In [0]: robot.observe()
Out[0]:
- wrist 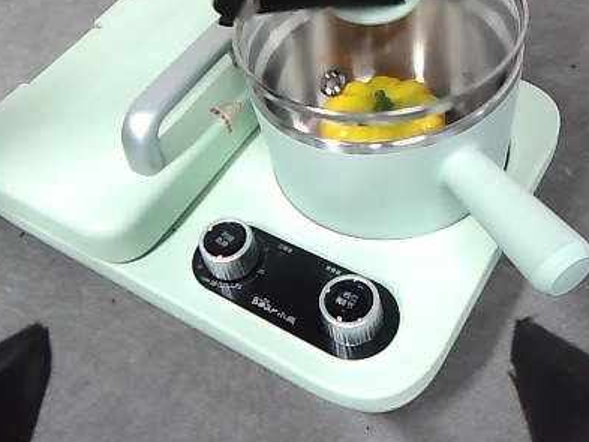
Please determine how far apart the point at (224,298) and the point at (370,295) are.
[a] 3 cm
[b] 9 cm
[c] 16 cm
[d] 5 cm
b
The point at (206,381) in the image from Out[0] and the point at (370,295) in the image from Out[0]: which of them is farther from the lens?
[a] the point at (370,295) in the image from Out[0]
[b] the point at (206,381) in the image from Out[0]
b
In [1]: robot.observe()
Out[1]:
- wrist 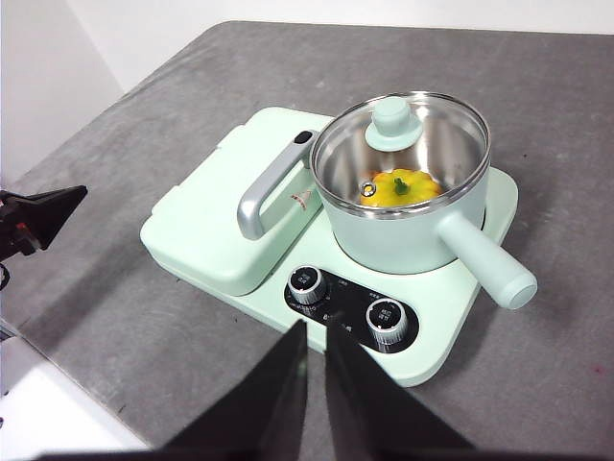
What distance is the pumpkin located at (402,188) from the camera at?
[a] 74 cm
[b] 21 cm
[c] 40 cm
c
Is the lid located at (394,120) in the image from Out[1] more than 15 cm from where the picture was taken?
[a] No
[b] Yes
b
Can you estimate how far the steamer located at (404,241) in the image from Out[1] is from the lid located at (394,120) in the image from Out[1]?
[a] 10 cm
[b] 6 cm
a
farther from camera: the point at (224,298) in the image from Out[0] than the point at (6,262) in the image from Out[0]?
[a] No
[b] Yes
a
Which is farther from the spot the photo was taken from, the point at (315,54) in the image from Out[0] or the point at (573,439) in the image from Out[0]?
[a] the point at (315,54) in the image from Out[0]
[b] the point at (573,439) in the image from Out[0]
a
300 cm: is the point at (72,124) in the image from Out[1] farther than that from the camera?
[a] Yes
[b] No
b
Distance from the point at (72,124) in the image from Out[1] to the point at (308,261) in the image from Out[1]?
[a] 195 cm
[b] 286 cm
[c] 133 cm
c
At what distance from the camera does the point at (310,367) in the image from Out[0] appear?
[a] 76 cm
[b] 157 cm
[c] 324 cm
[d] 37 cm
d
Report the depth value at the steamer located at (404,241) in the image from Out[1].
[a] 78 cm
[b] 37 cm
b
